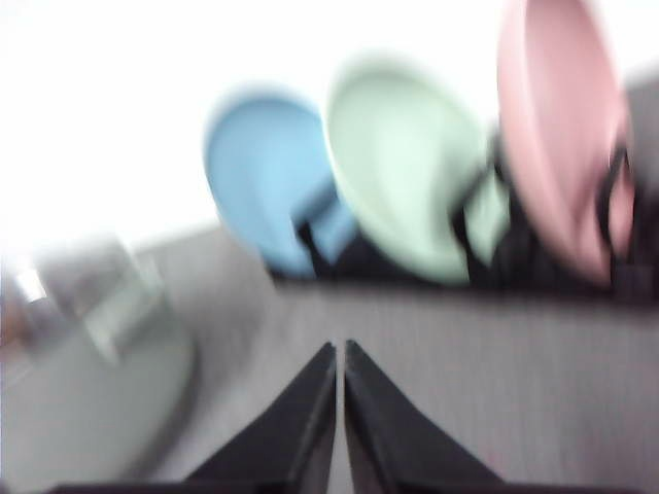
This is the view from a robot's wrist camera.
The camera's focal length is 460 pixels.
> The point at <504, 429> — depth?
27.0 cm
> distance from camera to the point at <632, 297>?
30.6 cm
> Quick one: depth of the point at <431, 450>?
7.5 cm
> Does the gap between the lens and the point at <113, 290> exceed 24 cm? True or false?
true
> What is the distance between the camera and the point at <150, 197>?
87.7 cm
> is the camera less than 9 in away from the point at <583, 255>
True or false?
false
